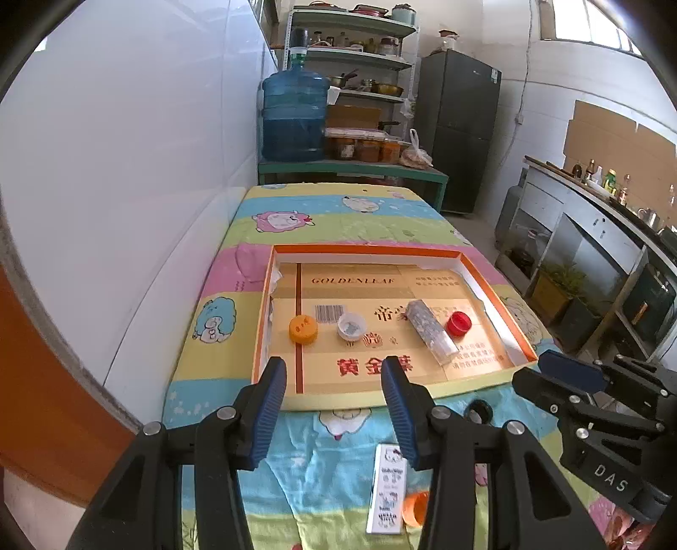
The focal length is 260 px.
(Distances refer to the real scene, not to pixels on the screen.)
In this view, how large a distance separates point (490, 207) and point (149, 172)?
8.254 feet

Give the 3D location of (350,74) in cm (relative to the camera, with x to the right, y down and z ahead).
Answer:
(12.2, -178.4, 152.4)

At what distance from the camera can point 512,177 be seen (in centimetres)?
166.2

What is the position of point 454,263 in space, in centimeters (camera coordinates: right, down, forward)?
(19.7, -5.3, 39.5)

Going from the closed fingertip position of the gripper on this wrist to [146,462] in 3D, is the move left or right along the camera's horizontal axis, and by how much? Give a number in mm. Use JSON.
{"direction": "left", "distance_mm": 54}

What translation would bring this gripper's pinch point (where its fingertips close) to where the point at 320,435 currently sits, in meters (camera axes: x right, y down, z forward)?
(-0.012, 0.081, 0.062)

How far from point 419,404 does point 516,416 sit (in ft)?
0.721

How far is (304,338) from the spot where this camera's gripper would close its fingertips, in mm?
130

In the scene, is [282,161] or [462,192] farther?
[462,192]

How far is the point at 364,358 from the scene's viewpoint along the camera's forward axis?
256 mm

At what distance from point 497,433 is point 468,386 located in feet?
0.564

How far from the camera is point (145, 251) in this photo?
0.190m

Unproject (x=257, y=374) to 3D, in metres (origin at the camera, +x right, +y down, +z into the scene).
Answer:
(-0.066, 0.066, 0.206)

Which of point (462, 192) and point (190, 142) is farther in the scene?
point (462, 192)

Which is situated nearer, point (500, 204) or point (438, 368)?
point (438, 368)

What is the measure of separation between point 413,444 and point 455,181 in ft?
7.664

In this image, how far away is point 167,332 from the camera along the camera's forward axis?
0.744 feet

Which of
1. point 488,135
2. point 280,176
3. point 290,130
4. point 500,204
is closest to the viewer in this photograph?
point 290,130

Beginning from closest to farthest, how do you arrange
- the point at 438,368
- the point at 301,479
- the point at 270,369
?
the point at 270,369 → the point at 301,479 → the point at 438,368

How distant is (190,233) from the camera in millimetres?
298

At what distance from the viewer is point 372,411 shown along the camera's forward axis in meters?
0.212

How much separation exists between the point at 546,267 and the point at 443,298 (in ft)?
4.088

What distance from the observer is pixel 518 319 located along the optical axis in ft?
1.062

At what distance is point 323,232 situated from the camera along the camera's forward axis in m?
0.467

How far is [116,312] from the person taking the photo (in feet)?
0.482

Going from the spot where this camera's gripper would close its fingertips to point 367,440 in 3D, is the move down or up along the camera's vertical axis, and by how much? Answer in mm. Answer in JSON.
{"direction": "down", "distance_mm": 86}

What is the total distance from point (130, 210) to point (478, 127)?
235.9cm
